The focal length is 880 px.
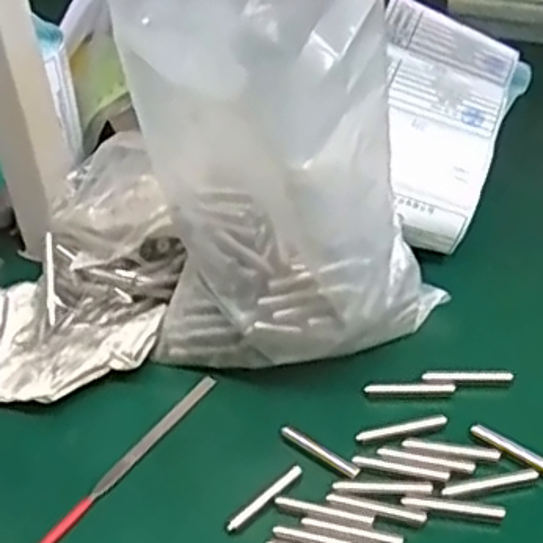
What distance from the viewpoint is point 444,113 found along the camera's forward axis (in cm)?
57.7

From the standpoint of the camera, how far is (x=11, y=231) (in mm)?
620

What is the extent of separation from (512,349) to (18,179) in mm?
319

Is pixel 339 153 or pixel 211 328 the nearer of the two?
pixel 339 153

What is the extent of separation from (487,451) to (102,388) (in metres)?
0.213

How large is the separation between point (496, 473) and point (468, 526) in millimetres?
34

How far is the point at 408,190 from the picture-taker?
53.9cm

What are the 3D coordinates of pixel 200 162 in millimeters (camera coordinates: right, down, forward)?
(-35, -54, 440)

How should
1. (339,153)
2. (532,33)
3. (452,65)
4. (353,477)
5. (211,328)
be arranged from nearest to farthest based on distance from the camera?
(339,153), (353,477), (211,328), (452,65), (532,33)

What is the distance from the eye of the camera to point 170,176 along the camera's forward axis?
0.454 meters

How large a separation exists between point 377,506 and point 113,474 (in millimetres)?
136

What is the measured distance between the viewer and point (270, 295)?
44.7 centimetres

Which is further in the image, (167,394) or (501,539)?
(167,394)

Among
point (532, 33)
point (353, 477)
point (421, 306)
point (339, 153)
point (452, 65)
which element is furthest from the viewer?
point (532, 33)

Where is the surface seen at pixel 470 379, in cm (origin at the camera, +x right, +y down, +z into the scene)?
(11.0, 5.9, 48.4)

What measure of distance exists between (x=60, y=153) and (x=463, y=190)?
0.248 metres

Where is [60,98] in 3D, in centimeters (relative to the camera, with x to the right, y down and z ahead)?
(-14.9, -12.2, 62.9)

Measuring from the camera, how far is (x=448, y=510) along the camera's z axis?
1.379 ft

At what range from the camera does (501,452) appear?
444 mm

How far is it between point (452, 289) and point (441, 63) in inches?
6.66

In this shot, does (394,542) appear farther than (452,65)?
No

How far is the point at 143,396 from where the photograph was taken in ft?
1.614

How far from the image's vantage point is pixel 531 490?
429mm
